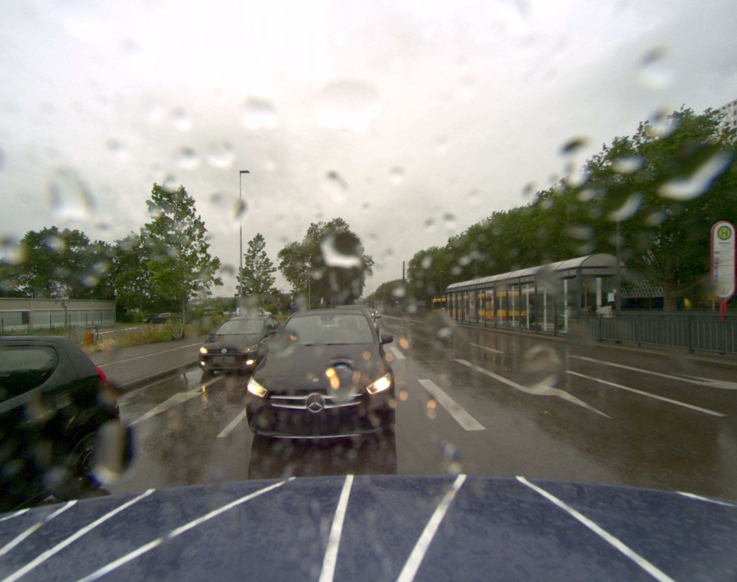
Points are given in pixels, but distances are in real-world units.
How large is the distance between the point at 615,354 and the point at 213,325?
68.6 ft

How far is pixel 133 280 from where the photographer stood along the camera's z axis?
53754 mm

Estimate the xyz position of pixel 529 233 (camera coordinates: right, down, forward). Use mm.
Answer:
(19671, -7020, 42697)

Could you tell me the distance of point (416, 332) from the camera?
797 inches

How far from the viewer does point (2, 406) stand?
7.88 ft

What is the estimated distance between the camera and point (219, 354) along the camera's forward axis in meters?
7.58

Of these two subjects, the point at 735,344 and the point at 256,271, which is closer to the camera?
the point at 735,344

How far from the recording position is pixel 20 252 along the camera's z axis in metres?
50.6

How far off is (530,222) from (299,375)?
4768 centimetres

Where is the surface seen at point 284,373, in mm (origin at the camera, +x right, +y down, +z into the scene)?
(-1022, 1005, 3905)

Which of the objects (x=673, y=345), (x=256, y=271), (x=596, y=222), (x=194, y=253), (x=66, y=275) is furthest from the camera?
(x=66, y=275)

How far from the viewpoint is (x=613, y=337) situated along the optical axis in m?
10.9

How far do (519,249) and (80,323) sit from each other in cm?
6807

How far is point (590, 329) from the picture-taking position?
11.9 m

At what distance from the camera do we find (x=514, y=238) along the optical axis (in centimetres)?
5231

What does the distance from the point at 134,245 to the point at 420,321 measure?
167 ft

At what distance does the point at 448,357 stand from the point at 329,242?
50.2m

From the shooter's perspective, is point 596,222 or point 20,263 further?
point 20,263

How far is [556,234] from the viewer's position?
37878mm

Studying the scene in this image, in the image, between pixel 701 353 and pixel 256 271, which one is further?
pixel 256 271

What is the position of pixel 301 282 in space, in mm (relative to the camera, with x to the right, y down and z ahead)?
(-12330, -1375, 59908)

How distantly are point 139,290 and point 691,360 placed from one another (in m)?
74.0

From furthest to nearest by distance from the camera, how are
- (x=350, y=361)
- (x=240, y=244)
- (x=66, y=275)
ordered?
(x=66, y=275) > (x=240, y=244) > (x=350, y=361)
